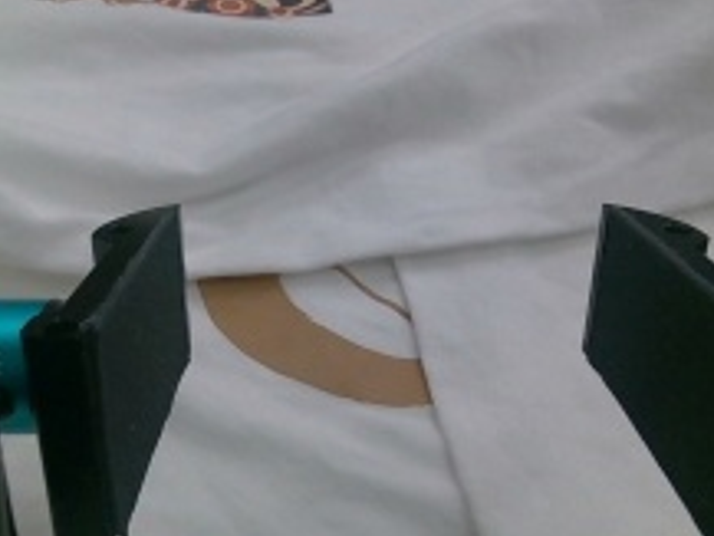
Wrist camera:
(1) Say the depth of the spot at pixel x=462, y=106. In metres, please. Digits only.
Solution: 0.251
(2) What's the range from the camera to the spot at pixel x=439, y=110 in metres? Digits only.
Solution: 0.251
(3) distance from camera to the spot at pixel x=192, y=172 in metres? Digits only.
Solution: 0.215
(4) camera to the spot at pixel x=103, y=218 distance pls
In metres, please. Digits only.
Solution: 0.195
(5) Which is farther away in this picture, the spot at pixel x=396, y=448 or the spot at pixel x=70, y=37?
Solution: spot at pixel x=70, y=37
